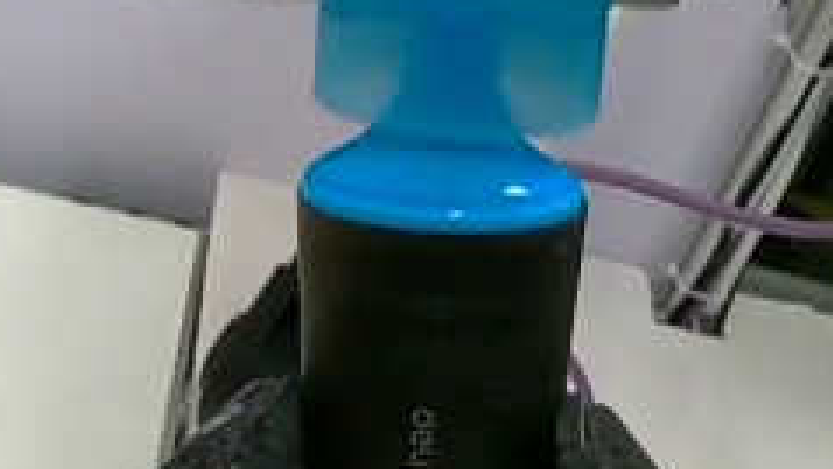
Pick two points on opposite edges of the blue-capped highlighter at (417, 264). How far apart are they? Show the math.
True size ≈ 2.6 cm
Endpoints: (300, 256), (576, 275)
Size in the image = √((576 - 300)² + (275 - 256)²) = 277 px
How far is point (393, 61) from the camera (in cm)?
12.1
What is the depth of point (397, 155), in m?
0.127
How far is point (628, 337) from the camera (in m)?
0.827
